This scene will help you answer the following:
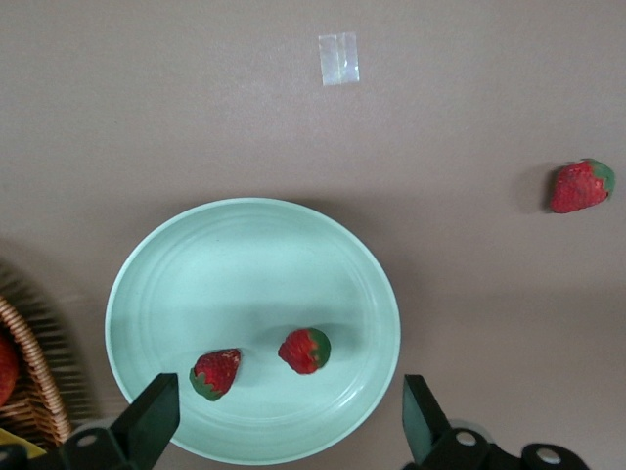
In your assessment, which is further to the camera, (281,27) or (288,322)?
(288,322)

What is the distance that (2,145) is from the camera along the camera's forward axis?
9.56 inches

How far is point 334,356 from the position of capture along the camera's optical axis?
0.911 ft

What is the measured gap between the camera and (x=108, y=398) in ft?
0.94

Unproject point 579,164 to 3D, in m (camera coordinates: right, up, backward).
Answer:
(0.176, 0.050, -0.251)

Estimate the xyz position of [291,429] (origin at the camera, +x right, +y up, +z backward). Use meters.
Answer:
(-0.018, -0.143, -0.283)

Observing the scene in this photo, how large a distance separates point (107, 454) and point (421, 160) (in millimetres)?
229

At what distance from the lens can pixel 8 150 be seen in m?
0.24

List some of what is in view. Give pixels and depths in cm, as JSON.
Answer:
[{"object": "brown wicker basket", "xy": [29, 391], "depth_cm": 26.6}, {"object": "pale mint plate", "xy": [254, 264], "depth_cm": 26.2}]

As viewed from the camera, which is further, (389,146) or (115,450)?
(389,146)

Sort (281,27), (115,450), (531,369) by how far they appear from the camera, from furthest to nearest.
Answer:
(531,369)
(281,27)
(115,450)

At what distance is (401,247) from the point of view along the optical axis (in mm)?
268

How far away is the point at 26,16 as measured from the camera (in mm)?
227

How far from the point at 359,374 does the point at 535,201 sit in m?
0.18

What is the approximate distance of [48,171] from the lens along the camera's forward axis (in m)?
0.25

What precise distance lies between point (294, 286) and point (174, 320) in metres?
0.09

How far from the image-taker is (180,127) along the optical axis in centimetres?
24.5

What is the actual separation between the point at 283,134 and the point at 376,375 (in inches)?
7.05
